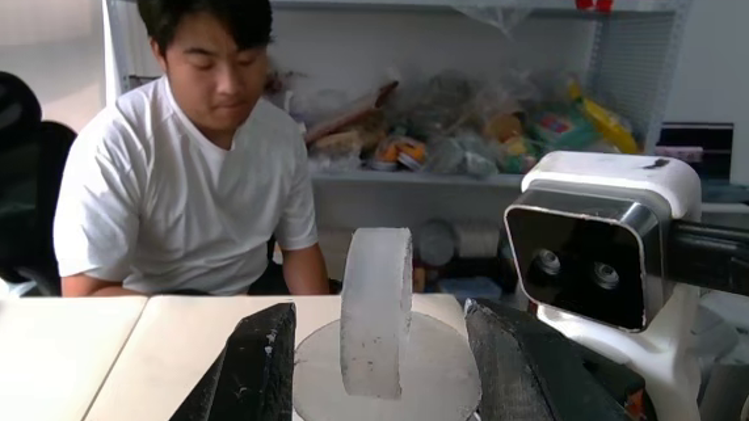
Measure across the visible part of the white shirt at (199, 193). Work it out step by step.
Physical span ≈ 48.9 cm
Opposite edges: (66, 167), (314, 217)
Span in pixels = √((314 - 66)² + (217 - 167)²) = 253 px
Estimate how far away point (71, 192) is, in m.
0.809
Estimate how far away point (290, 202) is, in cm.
107.0
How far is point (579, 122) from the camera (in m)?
1.497
